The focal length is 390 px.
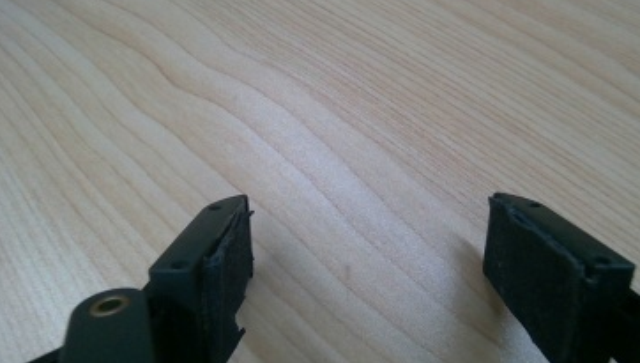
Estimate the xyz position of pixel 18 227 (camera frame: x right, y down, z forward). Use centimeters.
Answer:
(-8.9, 1.4, 11.6)

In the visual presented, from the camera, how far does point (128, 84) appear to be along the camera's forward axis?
14.6cm

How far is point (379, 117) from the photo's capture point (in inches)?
5.27

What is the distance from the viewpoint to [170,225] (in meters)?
0.115

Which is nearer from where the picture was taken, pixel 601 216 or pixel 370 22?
pixel 601 216

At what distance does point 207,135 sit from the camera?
0.132 meters

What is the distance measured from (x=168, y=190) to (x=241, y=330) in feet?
0.165

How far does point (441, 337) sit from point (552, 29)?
13.6 cm

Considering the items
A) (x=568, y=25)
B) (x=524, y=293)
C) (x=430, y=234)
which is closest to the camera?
(x=524, y=293)

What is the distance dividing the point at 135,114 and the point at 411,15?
4.60 inches

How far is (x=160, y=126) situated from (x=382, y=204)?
0.265 ft

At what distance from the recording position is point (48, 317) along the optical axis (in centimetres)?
10.2

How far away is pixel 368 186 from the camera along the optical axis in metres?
0.119

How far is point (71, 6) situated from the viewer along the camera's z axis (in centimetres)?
17.4

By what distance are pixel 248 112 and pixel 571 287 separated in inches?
4.32

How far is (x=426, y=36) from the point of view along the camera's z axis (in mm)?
156

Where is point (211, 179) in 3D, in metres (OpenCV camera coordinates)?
(-0.034, 0.000, 0.123)

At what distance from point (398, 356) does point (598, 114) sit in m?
0.110

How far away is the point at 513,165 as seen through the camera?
122 mm

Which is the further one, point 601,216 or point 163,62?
point 163,62

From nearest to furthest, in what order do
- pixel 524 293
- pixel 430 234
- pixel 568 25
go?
pixel 524 293 < pixel 430 234 < pixel 568 25

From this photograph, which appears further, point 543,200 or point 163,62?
point 163,62

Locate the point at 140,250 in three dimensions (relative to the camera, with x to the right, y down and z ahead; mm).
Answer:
(-51, 20, 111)
